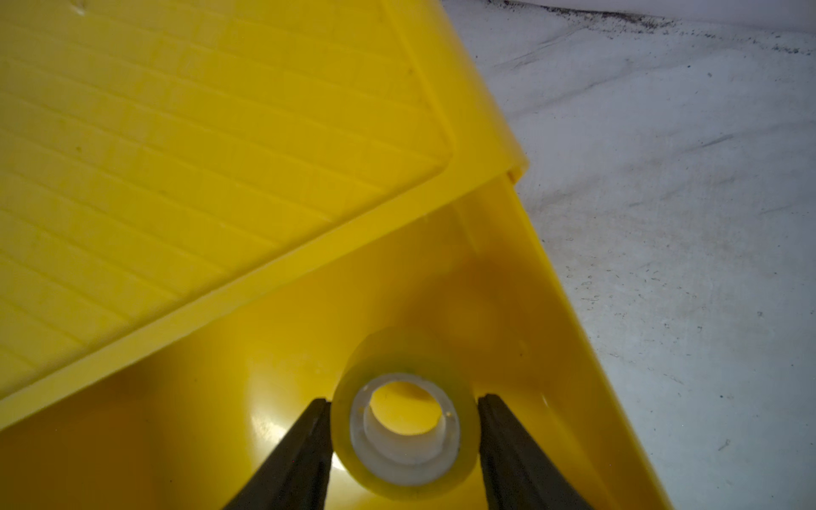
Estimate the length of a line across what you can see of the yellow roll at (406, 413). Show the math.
True span ≈ 4.4 cm
Edges: (331, 413), (477, 413)
Span in the image = 477 - 331 = 146 px
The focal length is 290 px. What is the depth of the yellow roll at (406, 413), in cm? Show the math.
Depth = focal length · true span / span in the image = 290 · 4.4 / 146 = 8.7 cm
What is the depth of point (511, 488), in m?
0.074
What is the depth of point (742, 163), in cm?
26.0
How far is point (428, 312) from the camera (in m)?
0.127
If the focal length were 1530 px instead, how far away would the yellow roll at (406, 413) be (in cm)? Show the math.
Depth = focal length · true span / span in the image = 1530 · 4.4 / 146 = 46.1 cm
